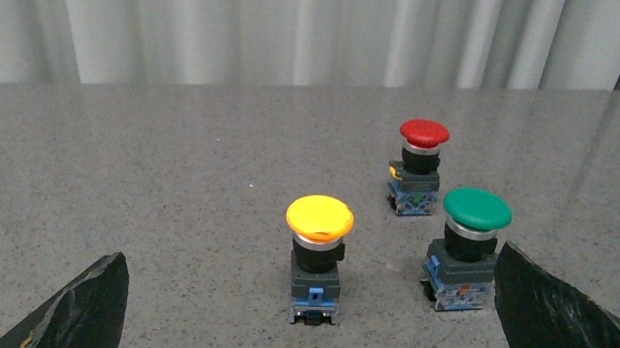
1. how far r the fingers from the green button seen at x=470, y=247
20.0 cm
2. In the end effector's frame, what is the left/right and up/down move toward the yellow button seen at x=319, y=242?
2.2 cm right; 9.3 cm down
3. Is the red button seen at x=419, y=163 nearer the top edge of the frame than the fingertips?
yes
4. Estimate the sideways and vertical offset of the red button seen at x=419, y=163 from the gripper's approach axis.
11.6 cm right; 10.7 cm down
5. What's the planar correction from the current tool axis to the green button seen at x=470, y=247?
11.3 cm right; 10.5 cm down
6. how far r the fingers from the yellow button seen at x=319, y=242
15.0 cm
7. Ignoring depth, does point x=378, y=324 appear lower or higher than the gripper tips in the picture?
lower
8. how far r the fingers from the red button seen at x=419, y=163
28.1 cm
